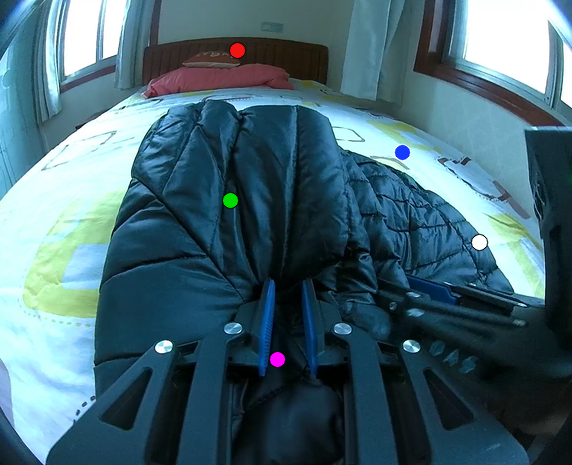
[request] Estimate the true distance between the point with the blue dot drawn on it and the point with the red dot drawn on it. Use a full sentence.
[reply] The 3D distance between the point with the blue dot drawn on it and the point with the red dot drawn on it comes to 1490 millimeters.
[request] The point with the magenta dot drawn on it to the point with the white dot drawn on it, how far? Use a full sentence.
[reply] The Euclidean distance from the point with the magenta dot drawn on it to the point with the white dot drawn on it measures 250 millimeters.
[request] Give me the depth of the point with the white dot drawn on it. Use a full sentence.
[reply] In camera coordinates, the point with the white dot drawn on it has a depth of 185 millimeters.
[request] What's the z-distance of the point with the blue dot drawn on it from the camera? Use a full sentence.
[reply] The camera is separated from the point with the blue dot drawn on it by 478 millimeters.
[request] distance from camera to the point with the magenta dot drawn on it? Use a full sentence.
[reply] The distance from the camera to the point with the magenta dot drawn on it is 87 millimeters.
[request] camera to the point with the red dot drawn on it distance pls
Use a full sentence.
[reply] The z-distance from the camera to the point with the red dot drawn on it is 1211 millimeters.
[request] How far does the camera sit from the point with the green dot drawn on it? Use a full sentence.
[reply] From the viewpoint of this photo, the point with the green dot drawn on it is 119 millimeters away.
